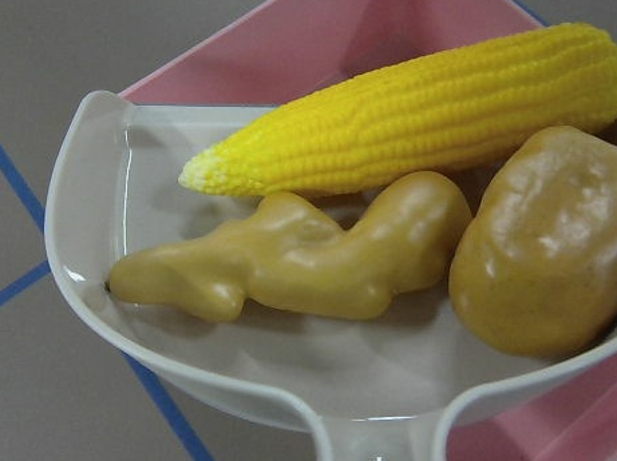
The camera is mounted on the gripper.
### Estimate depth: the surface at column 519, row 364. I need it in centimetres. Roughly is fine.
20 cm

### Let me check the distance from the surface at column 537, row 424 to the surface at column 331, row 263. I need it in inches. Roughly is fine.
10 in

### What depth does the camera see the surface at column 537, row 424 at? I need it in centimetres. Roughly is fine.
38 cm

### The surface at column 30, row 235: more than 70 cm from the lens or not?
no

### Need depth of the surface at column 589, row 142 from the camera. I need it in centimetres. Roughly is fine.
20 cm

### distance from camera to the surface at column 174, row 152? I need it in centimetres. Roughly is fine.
25 cm

